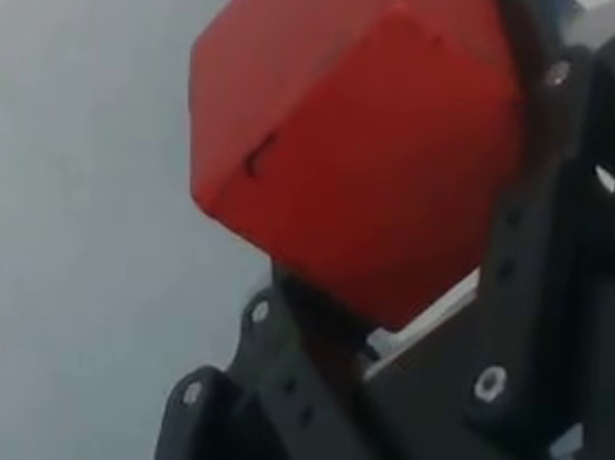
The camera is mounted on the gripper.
Input: How much distance separates the camera from the spot at x=144, y=332?
Output: Looking through the camera, the spot at x=144, y=332 is about 17.9 in away.
Input: How much distance separates the camera from the spot at x=155, y=350?
Output: Looking through the camera, the spot at x=155, y=350 is about 18.2 in away.
Input: How much distance separates the camera from the spot at x=184, y=315?
Output: Looking through the camera, the spot at x=184, y=315 is about 17.7 in away.
